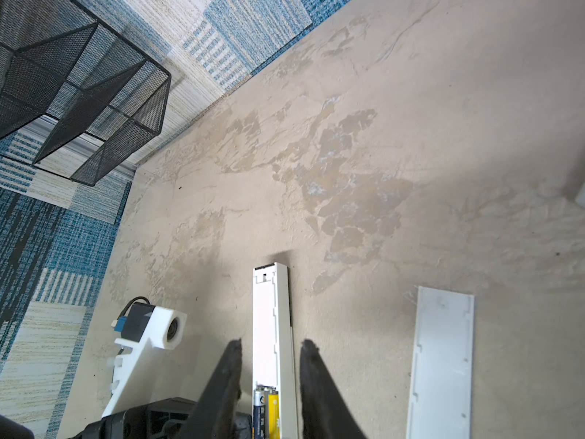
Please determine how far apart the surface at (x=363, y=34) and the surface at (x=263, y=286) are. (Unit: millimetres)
Around 285 mm.
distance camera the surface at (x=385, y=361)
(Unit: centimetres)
Approximately 17.5 cm.
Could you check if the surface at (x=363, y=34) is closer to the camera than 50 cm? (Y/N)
Y
